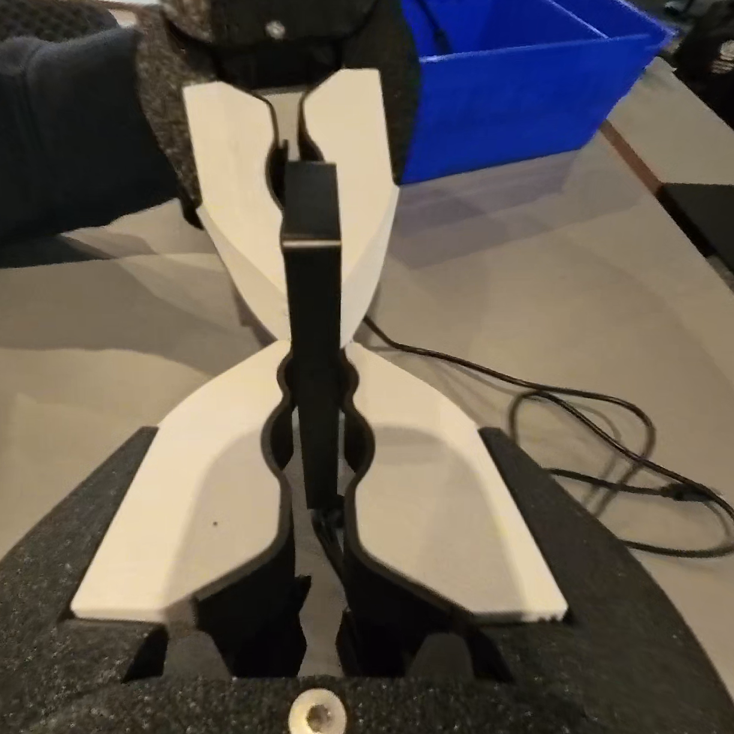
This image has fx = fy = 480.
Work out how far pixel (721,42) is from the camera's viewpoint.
Maybe 2.120 m.
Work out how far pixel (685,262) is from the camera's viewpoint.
Maybe 0.426 m.
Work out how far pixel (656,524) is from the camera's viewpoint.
Maybe 0.274 m.
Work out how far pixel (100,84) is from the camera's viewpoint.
Maybe 0.241 m.
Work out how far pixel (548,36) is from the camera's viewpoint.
Maybe 0.507 m.
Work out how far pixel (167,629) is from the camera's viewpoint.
Maybe 0.057 m.
